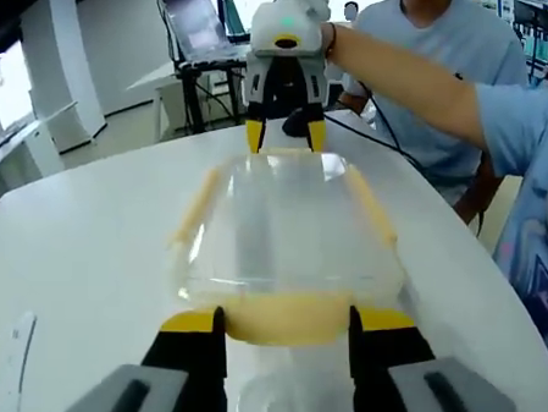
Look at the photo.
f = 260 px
Prompt: Camera-to-spot at (86,53) range?
(A) 658 centimeters
(B) 142 centimeters
(C) 305 centimeters
Response: (C) 305 centimeters

Prompt: Camera-to-spot at (414,214) range?
(A) 28 centimeters
(B) 7 centimeters
(C) 14 centimeters
Response: (A) 28 centimeters

Prompt: Camera-to-spot at (317,382) range?
(A) 34 centimeters
(B) 16 centimeters
Response: (B) 16 centimeters

Prompt: Camera-to-spot at (477,146) range?
(A) 8 centimeters
(B) 32 centimeters
(C) 16 centimeters
Response: (B) 32 centimeters

Prompt: Camera-to-spot at (419,154) range?
(A) 28 centimeters
(B) 58 centimeters
(C) 41 centimeters
(D) 84 centimeters
Response: (B) 58 centimeters

Prompt: Camera-to-spot at (414,187) range?
(A) 16 centimeters
(B) 126 centimeters
(C) 63 centimeters
(D) 32 centimeters
Response: (D) 32 centimeters

Prompt: Find the distance between the spot at (466,320) and the camera.
(A) 5 centimeters
(B) 32 centimeters
(C) 17 centimeters
(D) 9 centimeters
Response: (C) 17 centimeters

